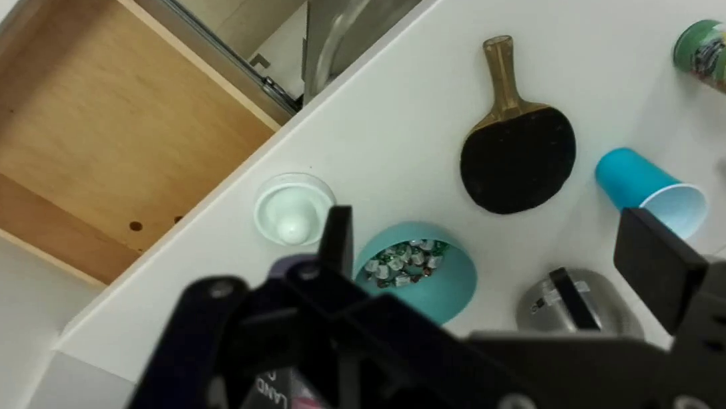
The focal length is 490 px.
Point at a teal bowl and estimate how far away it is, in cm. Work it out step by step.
Location: (439, 296)
Opposite edges: (367, 243), (474, 291)
Apparent span = √((474 - 367)² + (291 - 243)²) = 117 px
True span ≈ 16.7 cm
Distance = focal length · true span / apparent span = 490 · 16.7 / 117 = 69.9 cm
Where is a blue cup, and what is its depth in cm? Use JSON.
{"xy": [638, 186], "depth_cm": 60.3}
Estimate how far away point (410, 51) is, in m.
0.56
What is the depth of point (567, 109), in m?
0.63
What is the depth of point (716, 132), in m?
0.68
